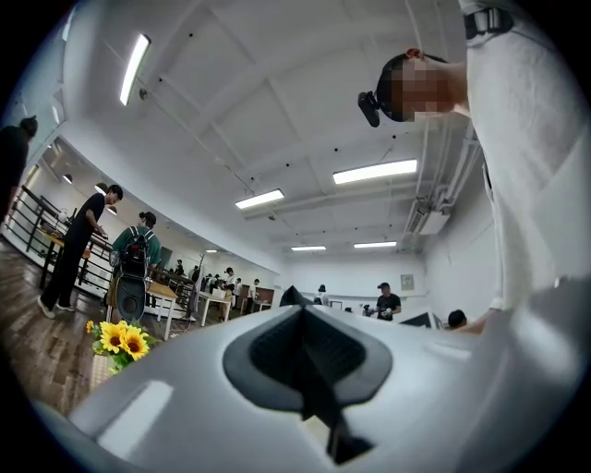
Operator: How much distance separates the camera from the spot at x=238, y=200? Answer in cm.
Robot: 391.8 cm
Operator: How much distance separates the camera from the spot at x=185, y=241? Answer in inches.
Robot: 212.3 in
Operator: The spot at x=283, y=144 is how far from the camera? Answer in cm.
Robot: 232.6 cm
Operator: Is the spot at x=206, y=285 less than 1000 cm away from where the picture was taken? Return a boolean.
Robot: True
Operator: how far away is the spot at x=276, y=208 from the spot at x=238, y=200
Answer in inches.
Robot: 48.5 in
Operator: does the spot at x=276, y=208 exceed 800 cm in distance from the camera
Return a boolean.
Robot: False
